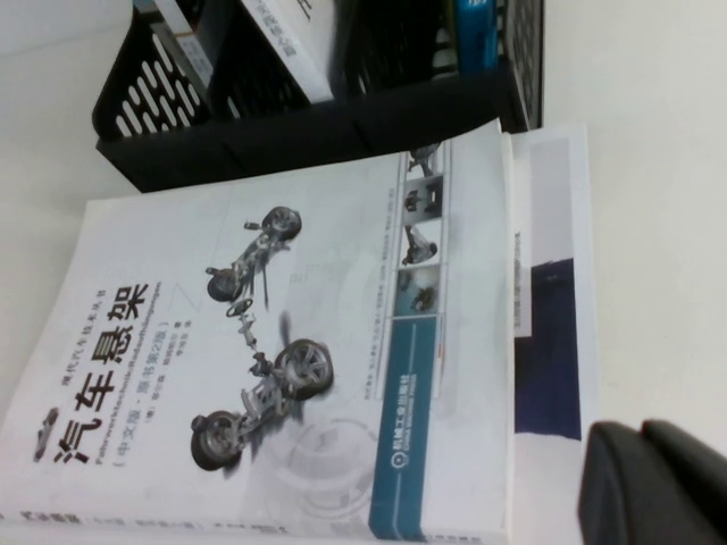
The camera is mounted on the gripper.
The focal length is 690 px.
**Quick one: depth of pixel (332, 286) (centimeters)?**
I'd estimate 33.4 centimeters.

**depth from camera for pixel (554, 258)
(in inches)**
12.5 inches.

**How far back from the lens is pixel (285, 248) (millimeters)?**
It's roughly 359 millimeters from the lens.

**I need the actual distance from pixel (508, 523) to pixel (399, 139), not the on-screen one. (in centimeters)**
Estimated: 20.7 centimeters.

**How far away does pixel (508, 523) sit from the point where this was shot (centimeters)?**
It's 25.2 centimeters away.

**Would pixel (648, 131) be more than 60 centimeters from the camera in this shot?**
No.

